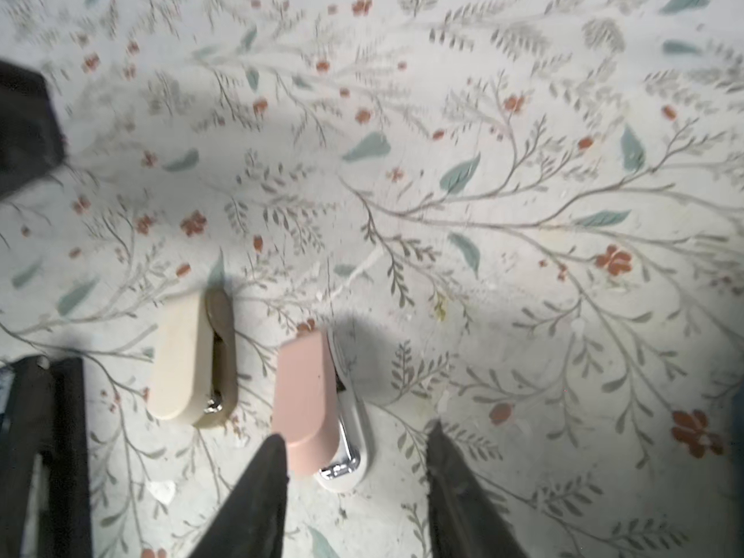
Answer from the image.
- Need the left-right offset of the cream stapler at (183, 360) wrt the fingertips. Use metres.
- left 0.079 metres
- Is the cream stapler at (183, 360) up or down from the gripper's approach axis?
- down
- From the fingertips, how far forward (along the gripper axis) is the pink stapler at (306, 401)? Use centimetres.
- 4.4 centimetres
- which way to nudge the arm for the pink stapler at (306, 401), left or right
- left
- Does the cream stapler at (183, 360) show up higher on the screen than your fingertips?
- yes
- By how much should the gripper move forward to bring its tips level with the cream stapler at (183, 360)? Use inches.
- 3.0 inches
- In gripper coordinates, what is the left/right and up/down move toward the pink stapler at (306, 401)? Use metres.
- left 0.018 metres and down 0.032 metres
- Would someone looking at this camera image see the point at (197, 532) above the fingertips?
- no
